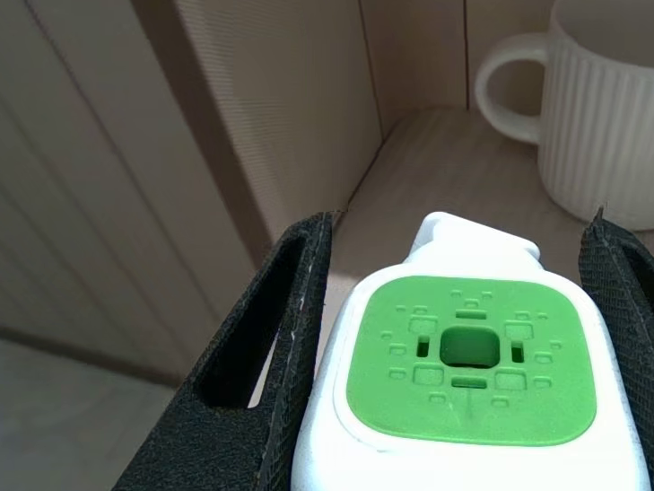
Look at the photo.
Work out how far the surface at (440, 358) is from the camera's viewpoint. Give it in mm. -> 88 mm
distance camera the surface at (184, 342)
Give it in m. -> 1.014 m
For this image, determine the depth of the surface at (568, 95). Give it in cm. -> 25.4 cm
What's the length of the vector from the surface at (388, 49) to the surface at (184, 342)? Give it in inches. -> 30.4 in
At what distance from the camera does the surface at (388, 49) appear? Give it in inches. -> 13.6 in
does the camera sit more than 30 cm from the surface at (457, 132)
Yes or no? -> Yes
